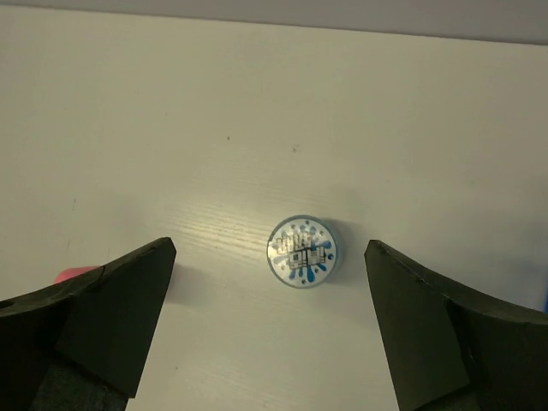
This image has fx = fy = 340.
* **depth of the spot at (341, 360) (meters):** 0.34
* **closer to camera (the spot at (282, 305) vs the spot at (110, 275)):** spot at (110, 275)
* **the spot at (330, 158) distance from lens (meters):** 0.36
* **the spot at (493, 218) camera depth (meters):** 0.32
